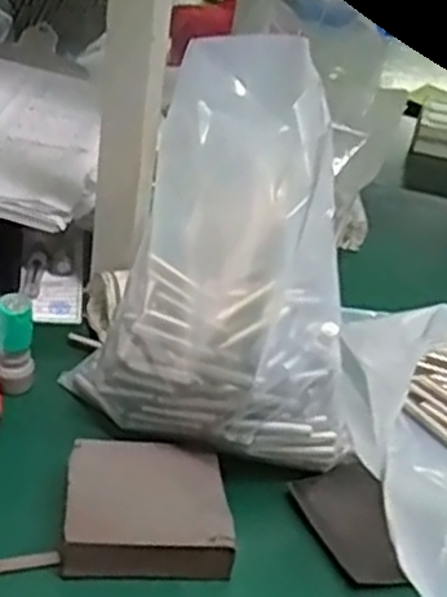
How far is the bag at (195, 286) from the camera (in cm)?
42.5
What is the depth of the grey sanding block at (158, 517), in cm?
42.4
